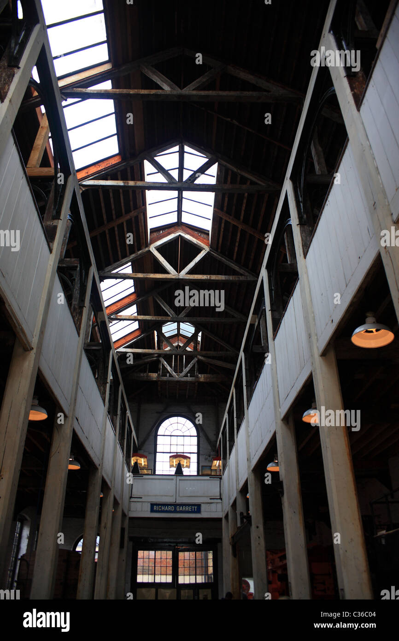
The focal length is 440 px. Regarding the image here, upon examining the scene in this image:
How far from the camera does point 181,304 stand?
19.6m

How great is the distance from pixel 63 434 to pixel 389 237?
7393 millimetres

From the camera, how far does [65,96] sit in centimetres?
1064

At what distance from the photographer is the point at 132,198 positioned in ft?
50.7

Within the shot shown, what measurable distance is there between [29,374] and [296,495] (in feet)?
17.3

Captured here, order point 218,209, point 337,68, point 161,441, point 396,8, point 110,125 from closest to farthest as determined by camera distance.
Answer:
1. point 396,8
2. point 337,68
3. point 110,125
4. point 218,209
5. point 161,441

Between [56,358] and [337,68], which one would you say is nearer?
[337,68]

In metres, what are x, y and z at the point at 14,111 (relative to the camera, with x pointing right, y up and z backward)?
(-2.46, 2.79, -5.89)

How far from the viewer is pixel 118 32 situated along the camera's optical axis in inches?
420

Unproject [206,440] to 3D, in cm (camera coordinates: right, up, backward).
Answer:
(44, -744, -2736)

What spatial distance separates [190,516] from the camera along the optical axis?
21.1 metres

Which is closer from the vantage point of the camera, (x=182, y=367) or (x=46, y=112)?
(x=46, y=112)

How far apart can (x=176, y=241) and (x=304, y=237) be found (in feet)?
38.8

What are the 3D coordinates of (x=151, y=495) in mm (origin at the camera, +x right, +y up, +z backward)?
(-2363, -8560, -21672)

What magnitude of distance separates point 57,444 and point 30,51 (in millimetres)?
6943

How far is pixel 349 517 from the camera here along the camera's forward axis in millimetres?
5652

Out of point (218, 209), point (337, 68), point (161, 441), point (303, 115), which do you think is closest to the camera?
point (337, 68)

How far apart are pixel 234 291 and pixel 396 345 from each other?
12581mm

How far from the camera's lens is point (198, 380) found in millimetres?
23281

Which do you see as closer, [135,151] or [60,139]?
[60,139]

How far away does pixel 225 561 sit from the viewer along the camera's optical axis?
64.3ft

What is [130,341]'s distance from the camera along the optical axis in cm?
2312

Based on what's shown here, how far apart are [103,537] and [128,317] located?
8089mm
